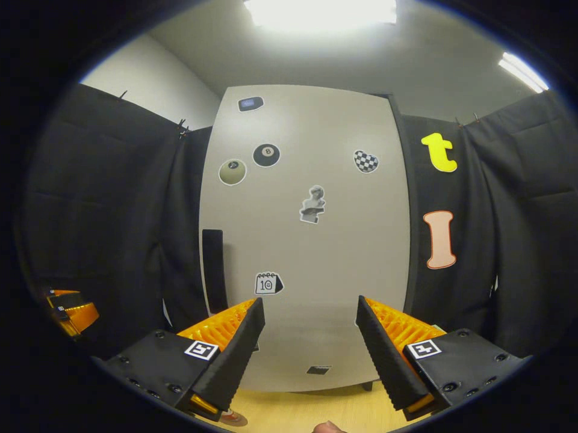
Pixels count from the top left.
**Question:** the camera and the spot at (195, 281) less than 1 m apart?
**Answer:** Yes

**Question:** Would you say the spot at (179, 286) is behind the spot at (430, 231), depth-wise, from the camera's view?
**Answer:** Yes

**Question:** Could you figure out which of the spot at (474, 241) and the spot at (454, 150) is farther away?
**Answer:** spot at (454, 150)

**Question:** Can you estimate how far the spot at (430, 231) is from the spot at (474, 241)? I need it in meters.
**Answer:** 0.245

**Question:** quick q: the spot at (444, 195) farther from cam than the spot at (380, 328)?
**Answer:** Yes

